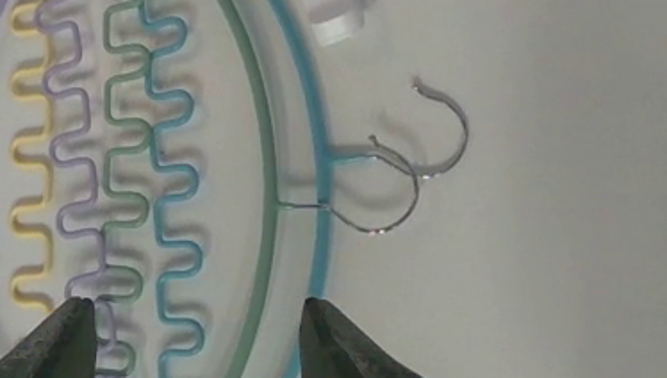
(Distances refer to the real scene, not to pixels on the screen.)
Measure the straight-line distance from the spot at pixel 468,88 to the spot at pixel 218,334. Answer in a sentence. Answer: Going straight from the spot at pixel 468,88 to the spot at pixel 218,334 covers 0.204 m.
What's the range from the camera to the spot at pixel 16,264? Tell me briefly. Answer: The depth of the spot at pixel 16,264 is 0.497 m.
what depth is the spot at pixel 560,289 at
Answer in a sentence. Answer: From the viewpoint of this photo, the spot at pixel 560,289 is 0.428 m away.
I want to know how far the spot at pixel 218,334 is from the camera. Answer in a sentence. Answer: The spot at pixel 218,334 appears at a camera distance of 0.461 m.
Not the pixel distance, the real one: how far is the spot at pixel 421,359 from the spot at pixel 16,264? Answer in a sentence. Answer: The direct distance between the spot at pixel 421,359 and the spot at pixel 16,264 works out to 0.273 m.
